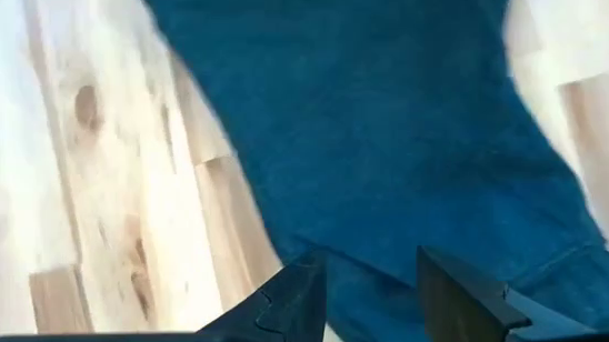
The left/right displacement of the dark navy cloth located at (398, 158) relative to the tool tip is 2 cm right.
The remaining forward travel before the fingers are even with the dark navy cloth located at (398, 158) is 10 cm.
